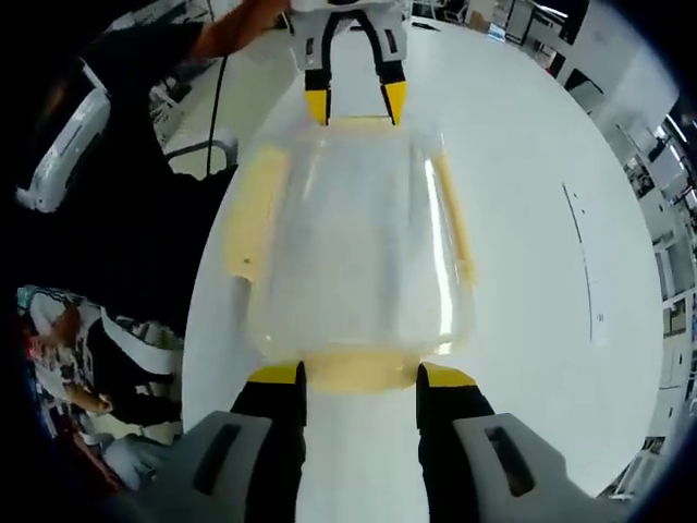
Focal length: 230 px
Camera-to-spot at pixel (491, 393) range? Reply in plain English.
The camera is 194 mm from the spot at pixel (491, 393).

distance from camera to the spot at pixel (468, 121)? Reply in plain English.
Somewhere near 332 mm.

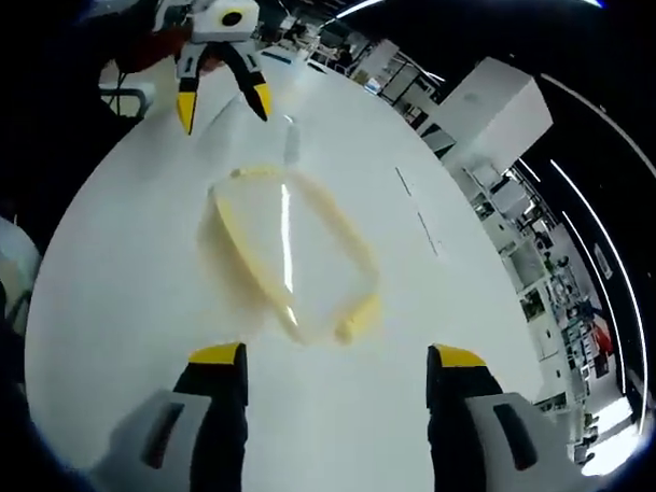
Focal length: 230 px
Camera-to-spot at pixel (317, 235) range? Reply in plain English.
The camera is 275 mm from the spot at pixel (317, 235).

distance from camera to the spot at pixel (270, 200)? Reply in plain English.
Somewhere near 268 mm.

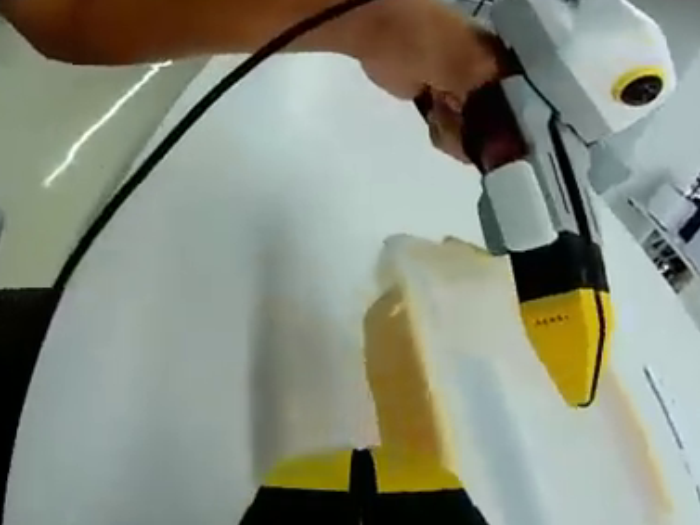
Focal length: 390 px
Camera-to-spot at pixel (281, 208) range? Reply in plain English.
The camera is 296 mm from the spot at pixel (281, 208).

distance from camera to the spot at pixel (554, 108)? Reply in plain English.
Somewhere near 150 mm.

